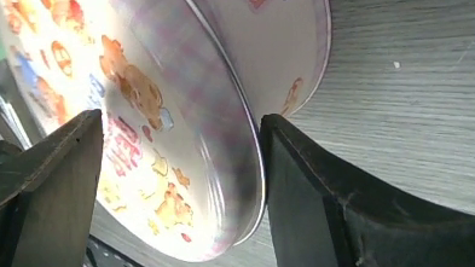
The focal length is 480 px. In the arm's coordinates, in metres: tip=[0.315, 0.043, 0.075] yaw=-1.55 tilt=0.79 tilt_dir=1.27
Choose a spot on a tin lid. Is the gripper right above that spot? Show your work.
Tin lid: pixel (103, 33)
Spot straight below the gripper: (180, 122)
Offset right in the image ≈ -0.019 m
Offset up in the image ≈ 0.029 m
Image right, in the arm's axes = (cos(yaw), sin(yaw)) = (cos(-1.55), sin(-1.55)) = (0.021, -1.000)
Image up, in the arm's axes = (-sin(yaw), cos(yaw)) = (1.000, 0.021)
Move = offset right · image right + offset up · image up = -0.019 · (0.021, -1.000) + 0.029 · (1.000, 0.021) = (0.029, 0.020) m
New position = tip + move = (0.315, 0.043) + (0.029, 0.020) = (0.344, 0.063) m
Distance to move = √(0.029² + 0.020²) = 0.035 m
Lined up (within 0.02 m)? 0.035 ≥ 0.02, so no
